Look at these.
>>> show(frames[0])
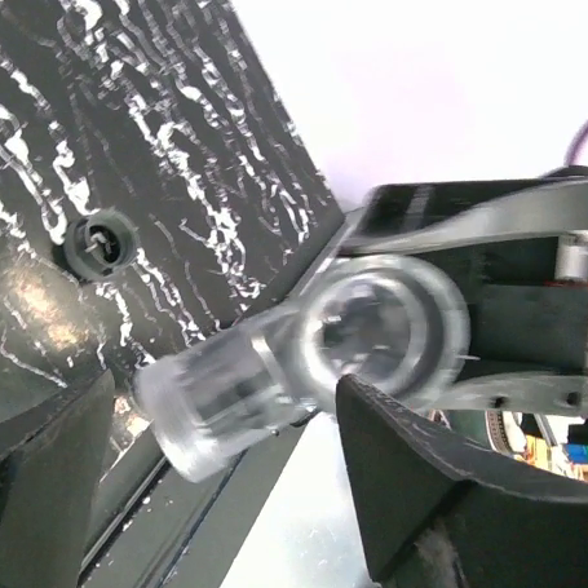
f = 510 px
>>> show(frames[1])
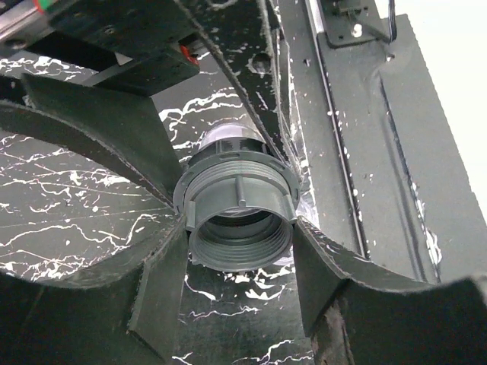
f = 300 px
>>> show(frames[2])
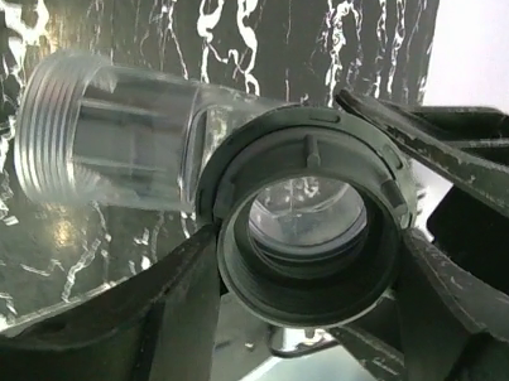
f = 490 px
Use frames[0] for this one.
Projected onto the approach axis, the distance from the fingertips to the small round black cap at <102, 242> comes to 260 millimetres.
